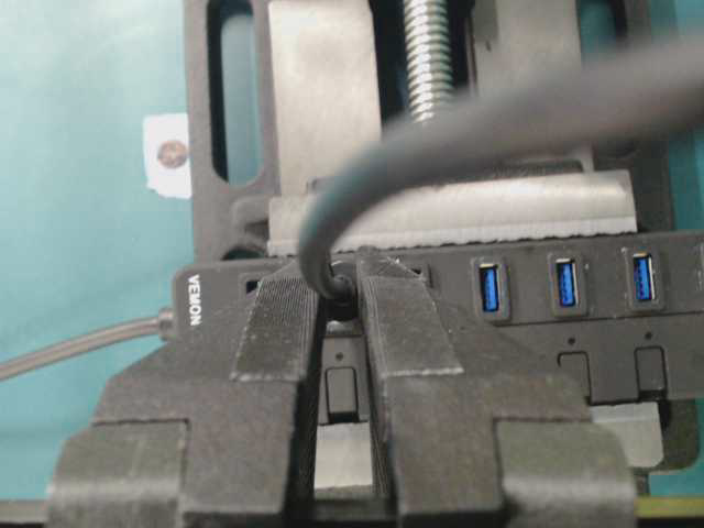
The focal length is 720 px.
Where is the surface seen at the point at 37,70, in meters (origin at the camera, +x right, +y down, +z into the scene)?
(-0.112, -0.074, 0.258)

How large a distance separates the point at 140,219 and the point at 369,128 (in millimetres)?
89

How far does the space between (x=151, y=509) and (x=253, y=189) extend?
0.579 feet

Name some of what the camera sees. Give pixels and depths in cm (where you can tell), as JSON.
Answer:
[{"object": "fixed hub", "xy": [661, 319], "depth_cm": 19.2}, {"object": "USB", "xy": [342, 295]}, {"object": "smooth grey cable", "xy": [462, 138]}]

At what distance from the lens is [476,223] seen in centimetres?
19.6

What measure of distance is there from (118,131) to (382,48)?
98mm

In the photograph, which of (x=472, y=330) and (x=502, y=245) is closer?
(x=472, y=330)

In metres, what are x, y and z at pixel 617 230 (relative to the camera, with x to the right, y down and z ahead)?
(0.074, -0.012, 0.196)

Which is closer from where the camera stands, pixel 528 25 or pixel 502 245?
pixel 502 245

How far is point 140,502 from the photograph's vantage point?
75 millimetres

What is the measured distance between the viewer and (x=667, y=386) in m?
0.192

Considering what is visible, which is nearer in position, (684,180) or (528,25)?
(528,25)

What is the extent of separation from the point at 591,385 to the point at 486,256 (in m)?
0.044

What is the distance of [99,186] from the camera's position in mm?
254

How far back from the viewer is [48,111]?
0.842ft

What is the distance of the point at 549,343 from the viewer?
19.1 centimetres

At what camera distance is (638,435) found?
0.189m

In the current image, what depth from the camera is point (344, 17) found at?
22.7 centimetres
